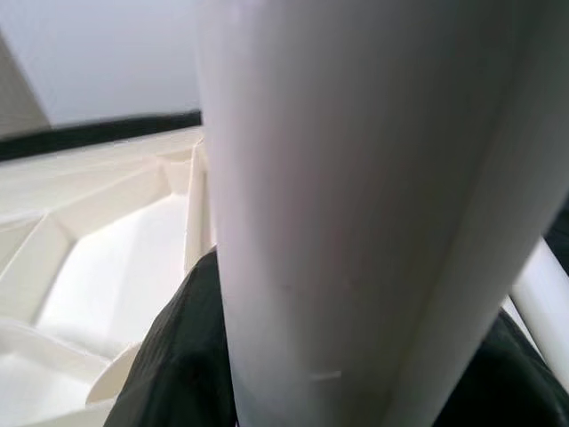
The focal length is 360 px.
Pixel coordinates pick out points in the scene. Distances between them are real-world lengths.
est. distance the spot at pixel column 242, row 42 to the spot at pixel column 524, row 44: 3.3 centimeters
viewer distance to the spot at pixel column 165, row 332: 6.1 centimeters
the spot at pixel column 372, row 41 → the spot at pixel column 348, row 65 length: 0.4 centimeters
